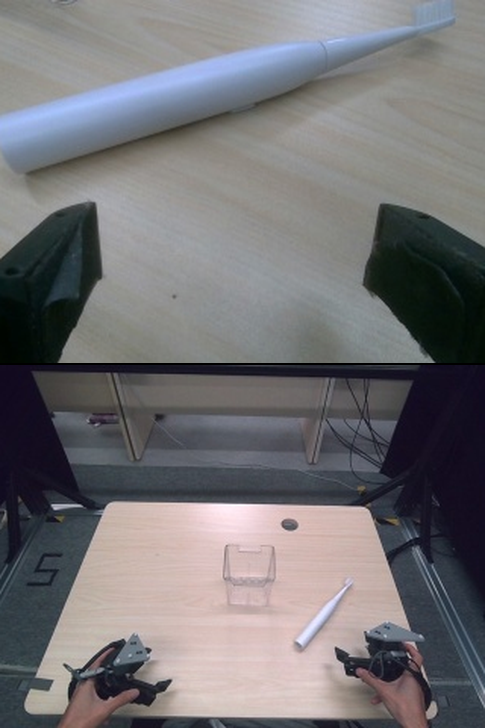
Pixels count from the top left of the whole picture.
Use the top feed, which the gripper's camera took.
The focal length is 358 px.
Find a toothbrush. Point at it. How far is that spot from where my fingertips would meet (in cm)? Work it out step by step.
Where the fingertips would meet: pixel (229, 224), depth: about 11.2 cm
Toothbrush: pixel (183, 99), depth: about 15.6 cm
Ahead = object depth - fingertip depth = 15.6 - 11.2 = 4.4 cm
Right of the fingertips: about -1.7 cm
Down from the fingertips: about -5.1 cm
Straight-line distance = sqrt(ahead^2 + right^2 + down^2) = sqrt(4.4^2 + (-1.7)^2 + (-5.1)^2) = 6.9 cm
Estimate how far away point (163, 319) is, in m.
0.127
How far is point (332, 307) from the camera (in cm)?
12.5
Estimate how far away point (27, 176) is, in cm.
15.9
